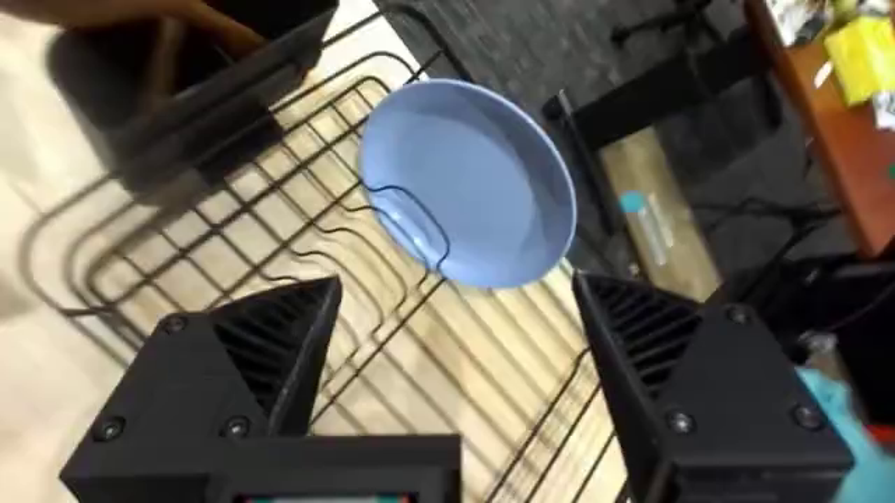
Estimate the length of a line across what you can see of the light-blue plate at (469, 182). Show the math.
Actual size ~ 17.7 cm
Edges: (383, 98), (552, 267)
Size in pixels = sqrt((552 - 383)**2 + (267 - 98)**2) = 239 px
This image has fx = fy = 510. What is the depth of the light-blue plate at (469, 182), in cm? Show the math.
Distance from the camera = focal length * actual size / size in pixels = 510 * 17.7 / 239 = 37.8 cm
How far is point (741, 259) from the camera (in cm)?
225.8
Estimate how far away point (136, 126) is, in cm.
24.8
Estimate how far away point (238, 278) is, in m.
0.376
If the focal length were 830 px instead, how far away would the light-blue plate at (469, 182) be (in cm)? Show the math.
Distance from the camera = focal length * actual size / size in pixels = 830 * 17.7 / 239 = 61.5 cm
